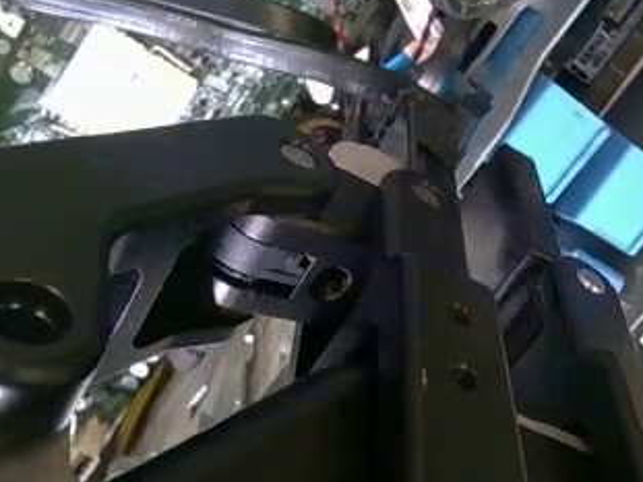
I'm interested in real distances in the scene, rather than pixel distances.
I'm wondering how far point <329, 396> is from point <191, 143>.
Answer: 3.7 centimeters
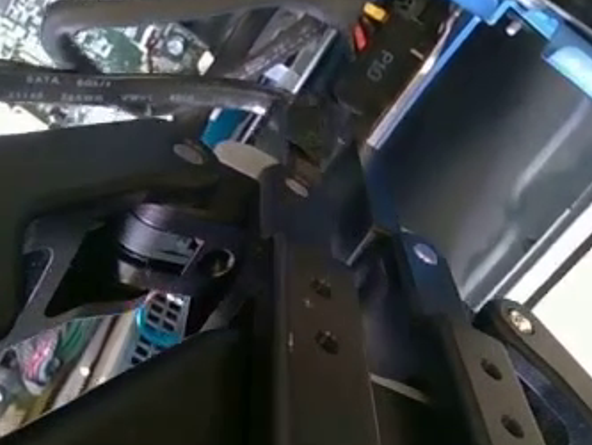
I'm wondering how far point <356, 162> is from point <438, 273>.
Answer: 3.4 centimeters
